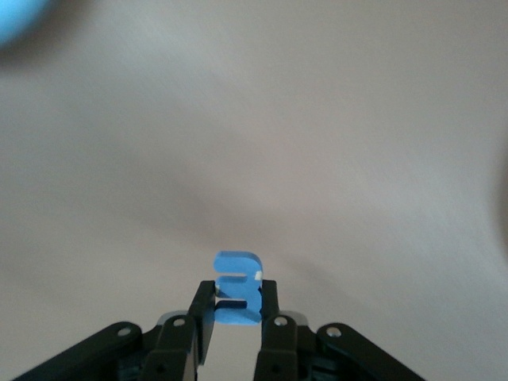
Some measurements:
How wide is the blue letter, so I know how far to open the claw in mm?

21 mm.

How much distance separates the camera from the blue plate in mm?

204 mm.

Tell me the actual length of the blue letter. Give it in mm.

36 mm.

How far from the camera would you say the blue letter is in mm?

146 mm.

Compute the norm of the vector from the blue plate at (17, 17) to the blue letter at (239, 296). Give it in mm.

232 mm.

